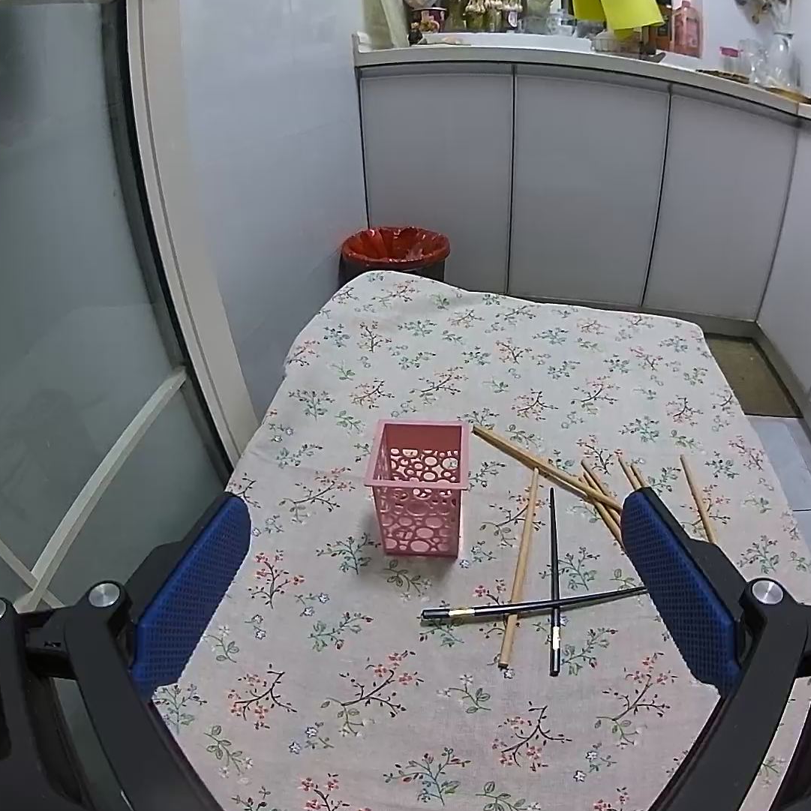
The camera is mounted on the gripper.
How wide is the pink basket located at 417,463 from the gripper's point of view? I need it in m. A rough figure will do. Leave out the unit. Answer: 0.07
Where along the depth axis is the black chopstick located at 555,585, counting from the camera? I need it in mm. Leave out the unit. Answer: 354
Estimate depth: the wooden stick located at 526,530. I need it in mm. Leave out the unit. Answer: 402
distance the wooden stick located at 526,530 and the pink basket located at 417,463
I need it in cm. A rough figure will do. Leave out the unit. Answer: 12
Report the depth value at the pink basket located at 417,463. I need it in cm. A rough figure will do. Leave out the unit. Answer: 40
